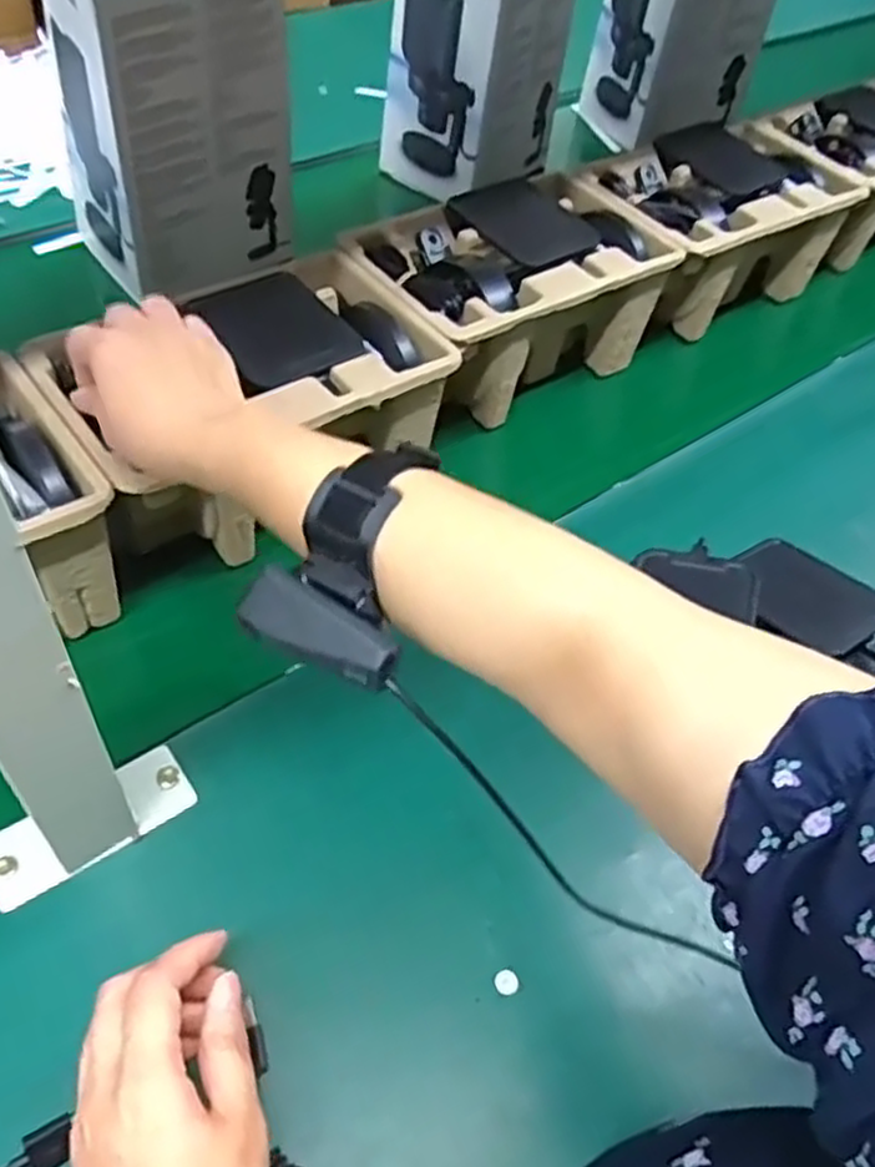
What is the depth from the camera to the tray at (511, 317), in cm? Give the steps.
Opposite edges: (340, 239), (682, 260)
Real size across the view: about 26.6 cm
Size in pixels = sqrt((682 - 340)^2 + (260 - 239)^2) = 343 px
Focal length: about 870 px
Distance from the camera = focal length * real size / size in pixels = 870 * 26.6 / 343 = 67.5 cm
